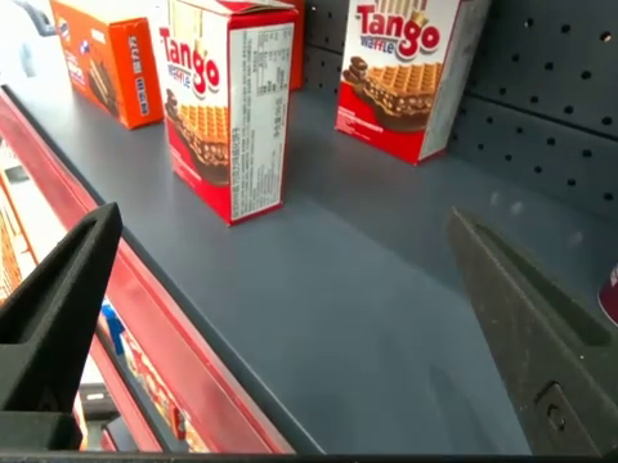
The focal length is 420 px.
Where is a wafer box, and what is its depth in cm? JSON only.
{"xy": [410, 36], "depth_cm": 30.1}
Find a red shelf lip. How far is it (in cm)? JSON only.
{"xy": [236, 430], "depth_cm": 19.1}
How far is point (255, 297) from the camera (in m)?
0.241
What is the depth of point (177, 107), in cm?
27.6
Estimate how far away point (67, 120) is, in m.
0.411
